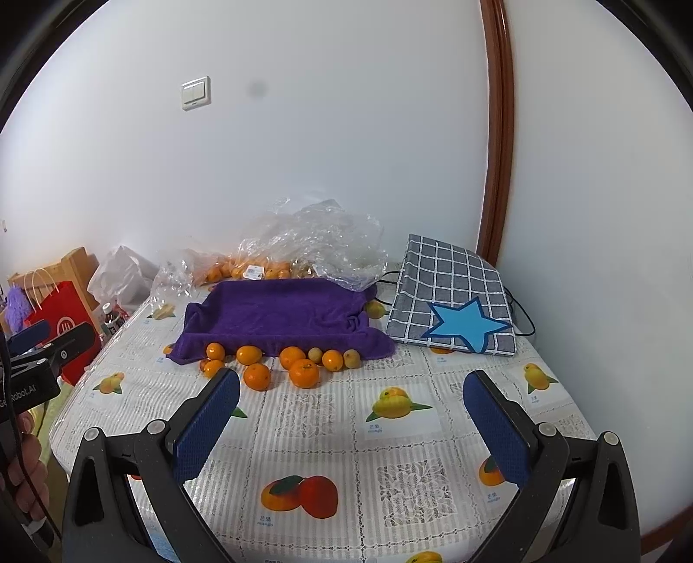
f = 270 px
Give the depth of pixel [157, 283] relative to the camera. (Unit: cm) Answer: 53.6 cm.
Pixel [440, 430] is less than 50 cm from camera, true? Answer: Yes.
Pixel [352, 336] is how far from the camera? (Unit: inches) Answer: 16.2 in.
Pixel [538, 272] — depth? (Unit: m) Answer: 0.505 m.
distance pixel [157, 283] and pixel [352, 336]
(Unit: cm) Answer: 50.5 cm.
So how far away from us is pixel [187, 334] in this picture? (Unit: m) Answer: 0.401 m.
